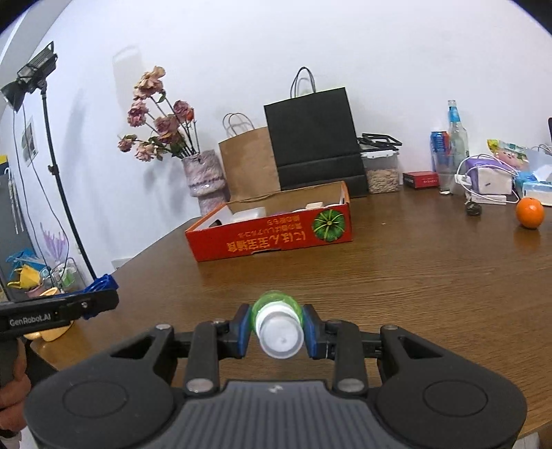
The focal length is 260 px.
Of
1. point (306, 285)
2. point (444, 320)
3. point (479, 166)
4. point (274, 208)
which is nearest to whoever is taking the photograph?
point (444, 320)

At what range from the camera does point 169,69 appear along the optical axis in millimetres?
792

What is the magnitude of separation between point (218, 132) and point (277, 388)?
3.173 ft

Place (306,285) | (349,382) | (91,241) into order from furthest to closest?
(91,241) > (306,285) > (349,382)

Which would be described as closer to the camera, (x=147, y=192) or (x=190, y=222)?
(x=190, y=222)

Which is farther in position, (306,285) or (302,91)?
(302,91)

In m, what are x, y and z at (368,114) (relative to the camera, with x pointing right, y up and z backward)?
(0.295, 0.433, -0.707)

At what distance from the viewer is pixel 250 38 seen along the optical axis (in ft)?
2.22

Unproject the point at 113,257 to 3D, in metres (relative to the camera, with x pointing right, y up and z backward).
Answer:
(-1.022, -0.050, -1.368)

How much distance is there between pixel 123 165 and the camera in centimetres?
105.9

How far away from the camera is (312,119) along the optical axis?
66.9 cm

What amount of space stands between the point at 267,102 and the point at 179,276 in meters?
0.65

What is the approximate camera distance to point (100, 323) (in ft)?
1.25

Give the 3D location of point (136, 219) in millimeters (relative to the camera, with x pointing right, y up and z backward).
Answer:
(-722, 152, -1176)

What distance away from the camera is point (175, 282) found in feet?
1.56

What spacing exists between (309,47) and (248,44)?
0.722 ft

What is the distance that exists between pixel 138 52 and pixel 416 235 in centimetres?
129.2

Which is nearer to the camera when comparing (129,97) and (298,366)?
(298,366)

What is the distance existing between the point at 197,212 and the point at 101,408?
1074 mm

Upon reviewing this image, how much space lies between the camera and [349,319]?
0.27 meters

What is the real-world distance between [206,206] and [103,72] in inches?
39.06

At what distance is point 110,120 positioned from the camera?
963mm

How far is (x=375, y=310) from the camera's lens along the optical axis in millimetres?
272
